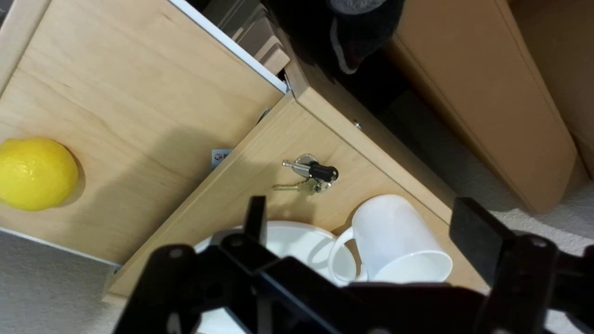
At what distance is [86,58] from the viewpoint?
0.31 meters

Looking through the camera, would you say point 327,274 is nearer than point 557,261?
No

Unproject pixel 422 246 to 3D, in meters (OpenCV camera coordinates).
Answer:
(0.129, 0.080, 0.350)

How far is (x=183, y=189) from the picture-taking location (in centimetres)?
42.1

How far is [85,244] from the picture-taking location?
0.45 m

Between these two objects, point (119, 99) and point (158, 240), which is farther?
point (158, 240)

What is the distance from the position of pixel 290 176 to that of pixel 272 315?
297mm

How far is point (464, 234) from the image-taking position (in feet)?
0.49

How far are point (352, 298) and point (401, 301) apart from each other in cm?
1.9

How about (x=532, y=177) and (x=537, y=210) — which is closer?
(x=532, y=177)

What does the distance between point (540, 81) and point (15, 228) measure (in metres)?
0.67

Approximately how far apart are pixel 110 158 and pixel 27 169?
7.6 cm

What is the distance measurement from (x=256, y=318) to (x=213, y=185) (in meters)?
0.29

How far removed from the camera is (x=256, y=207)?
144 millimetres

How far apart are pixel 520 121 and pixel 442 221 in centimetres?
17.2

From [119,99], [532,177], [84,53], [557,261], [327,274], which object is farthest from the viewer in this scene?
[532,177]

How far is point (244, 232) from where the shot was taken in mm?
124

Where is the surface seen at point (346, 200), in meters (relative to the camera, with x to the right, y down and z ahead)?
(0.063, 0.041, 0.435)

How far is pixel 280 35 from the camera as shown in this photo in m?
0.43

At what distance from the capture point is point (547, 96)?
435 mm

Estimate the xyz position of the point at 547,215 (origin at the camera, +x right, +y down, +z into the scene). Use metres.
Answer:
(0.457, 0.084, 0.623)

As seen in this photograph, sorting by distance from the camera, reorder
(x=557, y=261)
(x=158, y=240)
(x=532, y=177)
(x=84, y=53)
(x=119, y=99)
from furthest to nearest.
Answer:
1. (x=532, y=177)
2. (x=158, y=240)
3. (x=119, y=99)
4. (x=84, y=53)
5. (x=557, y=261)

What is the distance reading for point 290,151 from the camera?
373 mm
